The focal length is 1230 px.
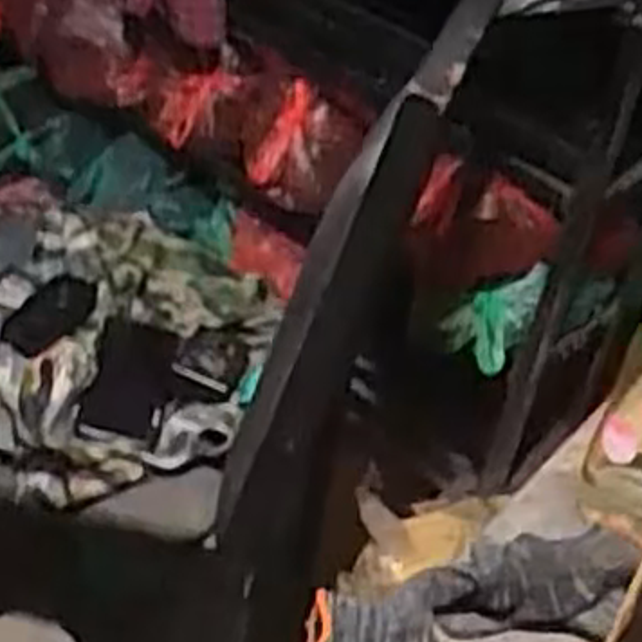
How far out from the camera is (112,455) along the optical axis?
1.115 meters

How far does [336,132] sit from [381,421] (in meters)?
0.409

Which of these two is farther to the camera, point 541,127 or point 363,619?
point 541,127

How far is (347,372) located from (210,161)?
1.178 feet

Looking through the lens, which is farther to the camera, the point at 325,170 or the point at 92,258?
the point at 325,170

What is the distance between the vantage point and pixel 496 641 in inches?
28.47

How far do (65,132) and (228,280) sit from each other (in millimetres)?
668

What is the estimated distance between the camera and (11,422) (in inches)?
43.35

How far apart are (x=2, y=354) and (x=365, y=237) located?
50.7cm

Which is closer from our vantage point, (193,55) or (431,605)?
(431,605)

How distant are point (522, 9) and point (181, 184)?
652mm

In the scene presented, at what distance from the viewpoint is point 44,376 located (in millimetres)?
1133

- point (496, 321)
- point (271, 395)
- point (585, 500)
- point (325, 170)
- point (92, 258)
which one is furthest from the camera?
point (325, 170)

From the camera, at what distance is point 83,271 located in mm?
1253

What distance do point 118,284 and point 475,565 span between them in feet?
2.110

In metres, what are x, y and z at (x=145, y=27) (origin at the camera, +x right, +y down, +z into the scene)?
(-0.241, -0.401, 1.667)

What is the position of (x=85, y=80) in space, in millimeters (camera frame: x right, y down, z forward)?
(-350, -358, 1814)

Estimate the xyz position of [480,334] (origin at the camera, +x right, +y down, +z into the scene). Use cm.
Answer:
(19.3, 1.6, 149.3)

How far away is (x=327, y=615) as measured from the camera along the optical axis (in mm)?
672

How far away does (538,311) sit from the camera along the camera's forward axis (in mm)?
1508

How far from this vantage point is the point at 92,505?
43.22 inches

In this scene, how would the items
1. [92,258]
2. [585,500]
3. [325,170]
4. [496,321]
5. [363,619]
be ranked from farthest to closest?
[325,170], [496,321], [92,258], [585,500], [363,619]

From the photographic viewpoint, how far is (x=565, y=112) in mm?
1629
